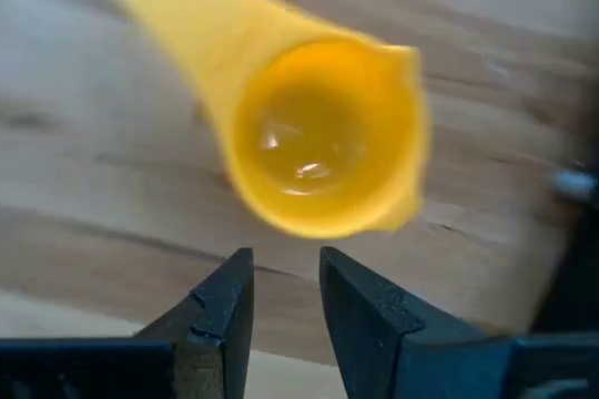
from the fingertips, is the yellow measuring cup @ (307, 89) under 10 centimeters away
Yes
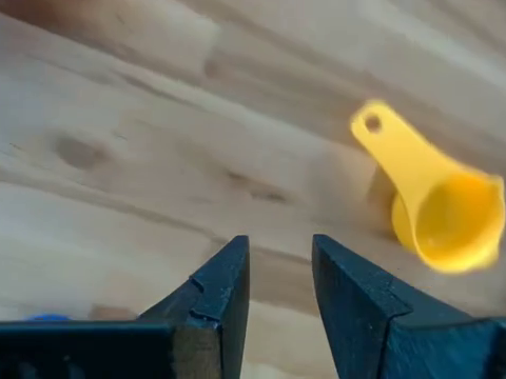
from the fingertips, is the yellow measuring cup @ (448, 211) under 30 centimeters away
Yes
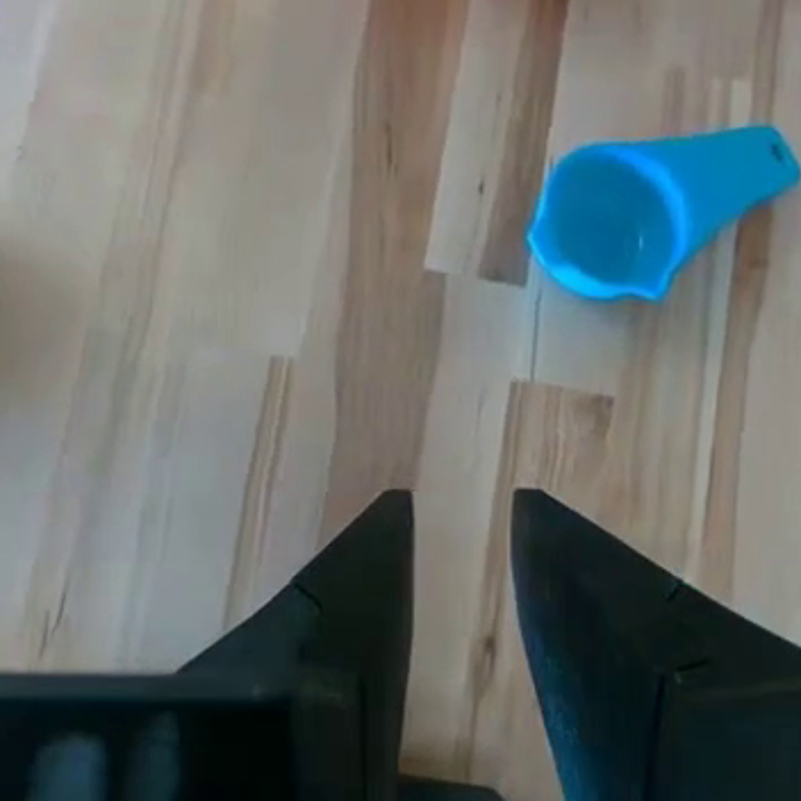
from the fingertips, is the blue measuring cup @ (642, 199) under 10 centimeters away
No
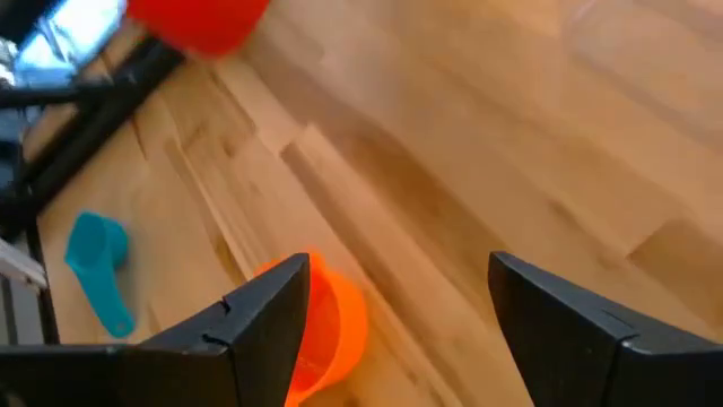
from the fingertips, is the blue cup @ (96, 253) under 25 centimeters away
No
